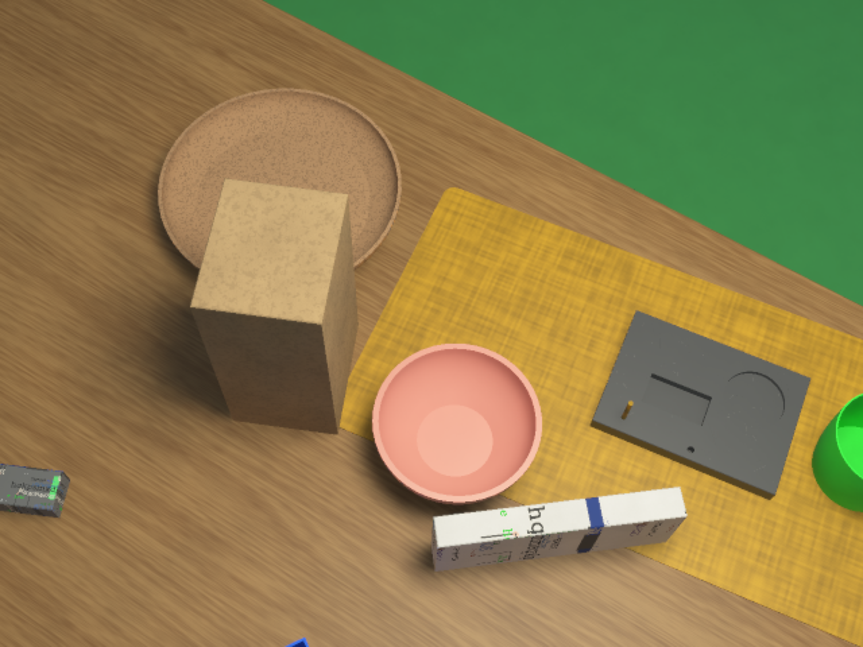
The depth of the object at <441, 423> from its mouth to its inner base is 45 mm.
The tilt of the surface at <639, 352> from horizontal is 0°.
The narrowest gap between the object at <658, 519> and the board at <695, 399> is 48 mm.
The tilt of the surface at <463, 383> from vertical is 46°.
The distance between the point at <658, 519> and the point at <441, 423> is 196 mm.
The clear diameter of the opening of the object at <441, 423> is 123 mm.
